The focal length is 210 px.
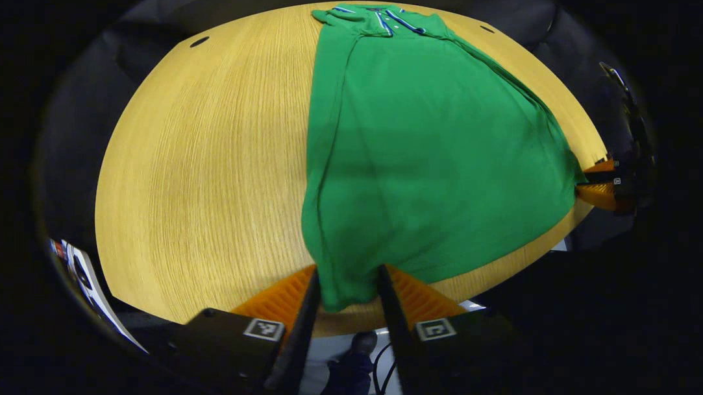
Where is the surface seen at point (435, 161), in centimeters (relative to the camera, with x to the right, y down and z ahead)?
(6.6, -3.1, 15.1)

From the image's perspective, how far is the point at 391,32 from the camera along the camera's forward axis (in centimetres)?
20.9

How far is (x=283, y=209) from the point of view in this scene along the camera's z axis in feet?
0.474

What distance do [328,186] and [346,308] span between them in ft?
0.327

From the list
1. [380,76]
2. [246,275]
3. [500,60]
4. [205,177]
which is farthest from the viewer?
[500,60]

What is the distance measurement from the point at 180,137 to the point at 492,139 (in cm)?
32.5

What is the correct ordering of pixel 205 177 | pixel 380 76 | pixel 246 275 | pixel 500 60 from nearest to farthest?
pixel 246 275 < pixel 205 177 < pixel 380 76 < pixel 500 60

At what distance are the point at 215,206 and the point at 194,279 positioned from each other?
76mm

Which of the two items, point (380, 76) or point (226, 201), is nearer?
point (226, 201)

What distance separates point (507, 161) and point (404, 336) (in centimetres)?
18.2

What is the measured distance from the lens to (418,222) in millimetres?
138

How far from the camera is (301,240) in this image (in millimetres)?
139

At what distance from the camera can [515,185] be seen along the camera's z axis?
0.144 meters

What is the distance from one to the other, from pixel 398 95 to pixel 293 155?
0.119 metres

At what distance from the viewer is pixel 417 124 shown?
0.161m

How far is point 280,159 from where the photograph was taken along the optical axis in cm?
15.6

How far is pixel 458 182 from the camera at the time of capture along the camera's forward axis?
14.6 centimetres

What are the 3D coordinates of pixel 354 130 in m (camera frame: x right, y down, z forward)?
(0.003, -0.062, 0.160)

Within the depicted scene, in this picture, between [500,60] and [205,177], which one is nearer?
[205,177]

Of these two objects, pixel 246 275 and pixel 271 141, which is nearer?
pixel 246 275

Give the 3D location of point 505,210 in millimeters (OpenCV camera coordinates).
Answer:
(129, 14, 139)

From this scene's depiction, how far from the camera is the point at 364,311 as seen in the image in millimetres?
125
